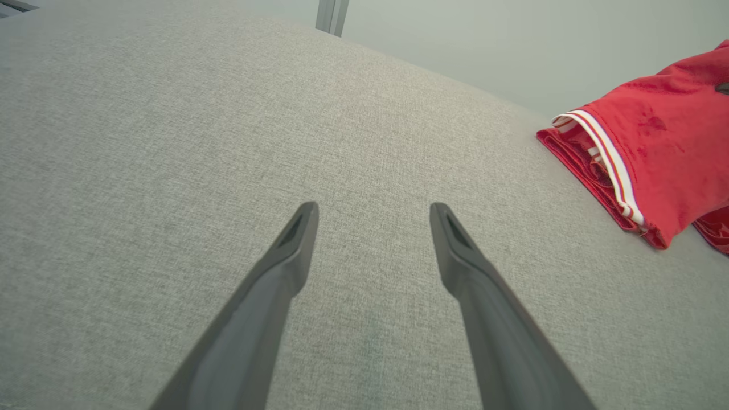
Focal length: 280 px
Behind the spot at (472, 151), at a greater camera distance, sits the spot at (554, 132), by 4.7 cm.
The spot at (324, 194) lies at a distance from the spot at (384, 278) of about 6.2 cm.
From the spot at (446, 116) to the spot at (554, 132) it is 12.4 cm.
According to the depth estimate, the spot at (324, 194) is 17.6 cm from the camera.
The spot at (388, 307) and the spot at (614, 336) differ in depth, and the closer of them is the spot at (388, 307).
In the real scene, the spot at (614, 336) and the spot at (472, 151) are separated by 16.5 cm, point to point.
